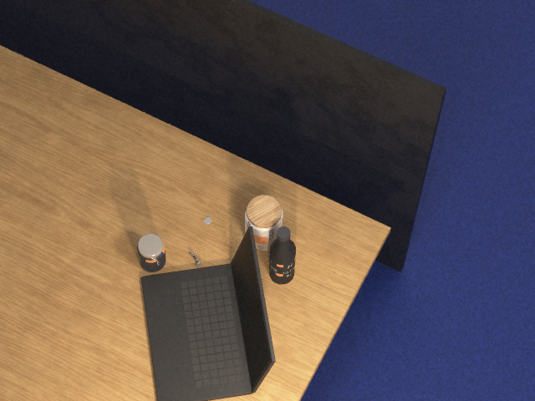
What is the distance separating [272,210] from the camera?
333.3 centimetres

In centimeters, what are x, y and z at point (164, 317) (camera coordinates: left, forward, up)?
(24.0, 335.2, -27.2)

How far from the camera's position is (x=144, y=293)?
3377 mm

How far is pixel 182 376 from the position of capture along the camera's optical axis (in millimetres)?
3289

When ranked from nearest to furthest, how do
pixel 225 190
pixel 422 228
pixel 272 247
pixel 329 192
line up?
pixel 272 247, pixel 225 190, pixel 329 192, pixel 422 228

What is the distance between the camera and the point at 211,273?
11.158 ft

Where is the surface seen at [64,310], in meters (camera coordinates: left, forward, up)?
(0.475, 3.369, -0.257)

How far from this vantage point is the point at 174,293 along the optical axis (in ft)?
11.081

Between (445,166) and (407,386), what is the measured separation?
2.273 ft

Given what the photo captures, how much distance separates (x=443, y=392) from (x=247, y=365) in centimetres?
84.2

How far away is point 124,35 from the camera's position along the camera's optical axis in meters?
3.696

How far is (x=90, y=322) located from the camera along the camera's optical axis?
335.6 cm

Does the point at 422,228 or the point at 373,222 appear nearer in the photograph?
the point at 373,222

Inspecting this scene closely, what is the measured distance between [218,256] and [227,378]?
310 millimetres

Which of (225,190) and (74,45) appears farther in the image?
(74,45)

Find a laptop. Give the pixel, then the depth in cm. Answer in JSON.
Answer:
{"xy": [209, 329], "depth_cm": 333.8}

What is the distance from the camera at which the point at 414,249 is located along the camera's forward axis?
13.538 feet

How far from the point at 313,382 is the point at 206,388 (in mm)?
726

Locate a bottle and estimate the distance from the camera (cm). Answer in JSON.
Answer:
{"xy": [282, 257], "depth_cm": 327.1}
